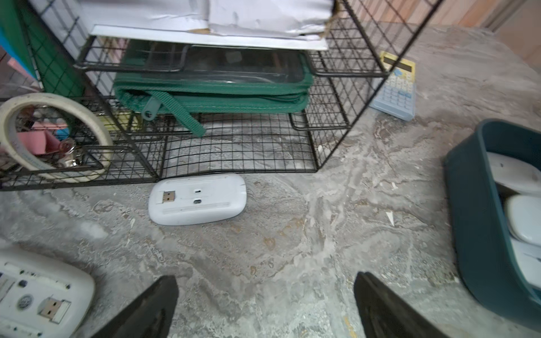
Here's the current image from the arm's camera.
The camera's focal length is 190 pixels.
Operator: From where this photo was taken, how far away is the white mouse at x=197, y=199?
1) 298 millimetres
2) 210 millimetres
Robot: 2) 210 millimetres
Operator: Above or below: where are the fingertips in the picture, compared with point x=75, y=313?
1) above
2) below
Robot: 1) above
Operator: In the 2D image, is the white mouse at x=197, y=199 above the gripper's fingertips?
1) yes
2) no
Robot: 1) yes
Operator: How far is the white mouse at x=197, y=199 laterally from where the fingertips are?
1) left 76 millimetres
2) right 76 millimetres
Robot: 1) left 76 millimetres
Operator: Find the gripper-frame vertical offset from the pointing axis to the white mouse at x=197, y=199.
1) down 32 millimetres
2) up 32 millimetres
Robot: 1) down 32 millimetres
